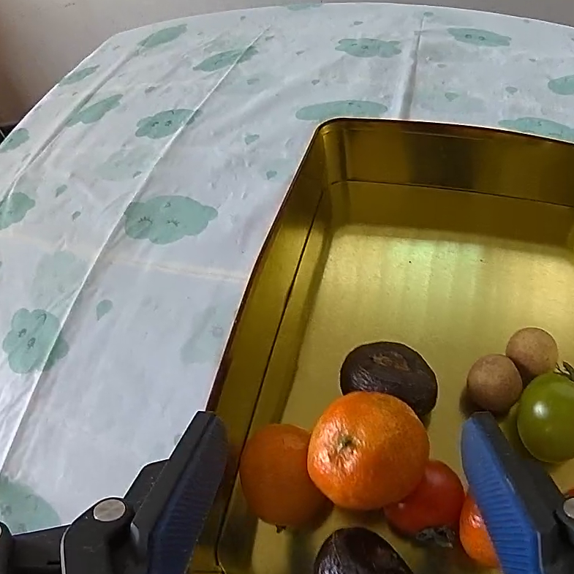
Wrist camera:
Looking at the gripper camera image, is the large orange seen at (368,442) narrower than 1 inch?
Answer:
nope
Would a person carrying the green tomato seen at (559,409) over to the large orange seen at (368,442) have to move it toward the right or the left side of the photo?
Answer:
left
